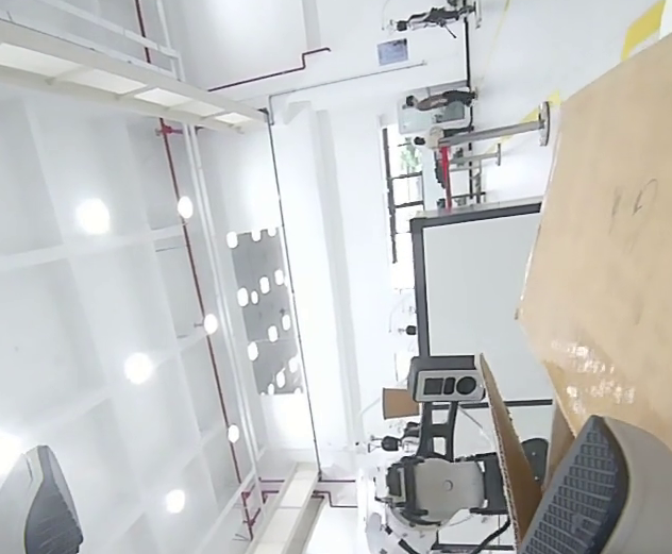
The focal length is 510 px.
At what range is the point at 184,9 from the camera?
6.561 metres

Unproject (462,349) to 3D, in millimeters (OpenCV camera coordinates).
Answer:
(238, 146, 987)

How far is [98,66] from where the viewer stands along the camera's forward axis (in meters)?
4.928

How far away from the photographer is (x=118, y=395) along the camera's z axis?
5.238m

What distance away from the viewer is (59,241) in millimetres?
4999

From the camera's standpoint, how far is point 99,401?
4.967 metres

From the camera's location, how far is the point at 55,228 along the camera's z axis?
4994 millimetres

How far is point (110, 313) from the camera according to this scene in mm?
5381

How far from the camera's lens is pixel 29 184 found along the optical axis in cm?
485.7

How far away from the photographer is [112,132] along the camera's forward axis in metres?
5.834
